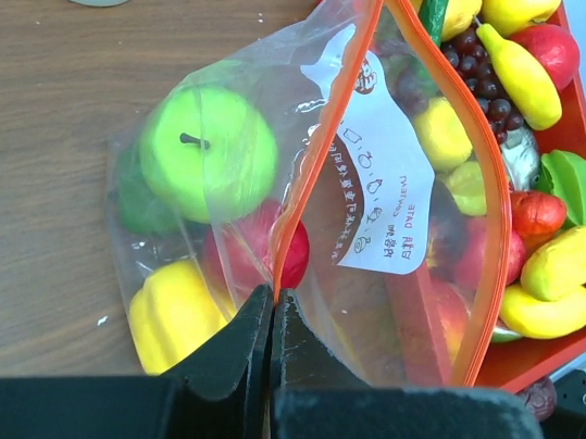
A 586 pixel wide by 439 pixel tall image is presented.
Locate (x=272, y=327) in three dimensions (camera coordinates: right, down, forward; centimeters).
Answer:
(-0.5, 2.8, 11.0)

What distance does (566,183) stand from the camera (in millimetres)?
454

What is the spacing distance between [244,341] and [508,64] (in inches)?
15.90

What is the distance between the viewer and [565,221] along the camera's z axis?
44.4cm

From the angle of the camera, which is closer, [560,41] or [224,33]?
[224,33]

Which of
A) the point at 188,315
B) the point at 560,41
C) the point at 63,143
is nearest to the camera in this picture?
the point at 188,315

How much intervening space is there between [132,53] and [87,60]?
1.37 inches

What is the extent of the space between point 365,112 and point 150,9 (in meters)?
0.304

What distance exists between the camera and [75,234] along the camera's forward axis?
12.60 inches

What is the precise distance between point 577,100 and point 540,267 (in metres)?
0.218

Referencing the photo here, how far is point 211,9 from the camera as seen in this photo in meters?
0.383

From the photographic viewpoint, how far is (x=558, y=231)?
430 millimetres

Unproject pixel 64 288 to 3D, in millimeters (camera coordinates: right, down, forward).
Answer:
(-169, 51, 313)

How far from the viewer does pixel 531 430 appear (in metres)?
0.033

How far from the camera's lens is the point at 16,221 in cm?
30.6

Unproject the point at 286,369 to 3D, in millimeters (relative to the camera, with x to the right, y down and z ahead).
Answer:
(-1, 29, 80)

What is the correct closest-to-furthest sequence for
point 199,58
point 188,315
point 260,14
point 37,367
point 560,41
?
point 188,315, point 37,367, point 199,58, point 260,14, point 560,41

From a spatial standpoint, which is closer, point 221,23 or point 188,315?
point 188,315

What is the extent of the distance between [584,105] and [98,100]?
504mm

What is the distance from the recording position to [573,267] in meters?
0.388

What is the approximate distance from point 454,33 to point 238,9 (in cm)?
22.7

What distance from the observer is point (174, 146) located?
192mm
